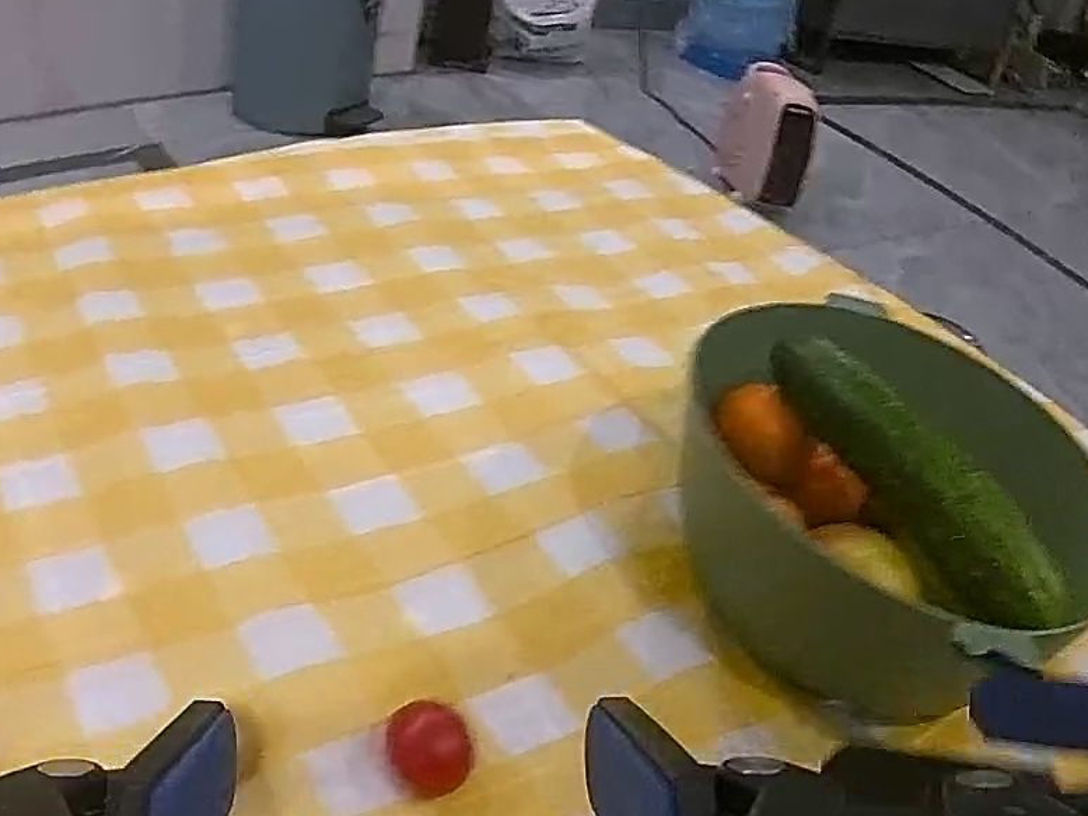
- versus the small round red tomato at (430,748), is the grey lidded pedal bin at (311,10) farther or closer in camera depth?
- Farther
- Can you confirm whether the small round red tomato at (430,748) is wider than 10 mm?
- Yes
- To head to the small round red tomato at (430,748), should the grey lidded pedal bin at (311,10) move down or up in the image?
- Down
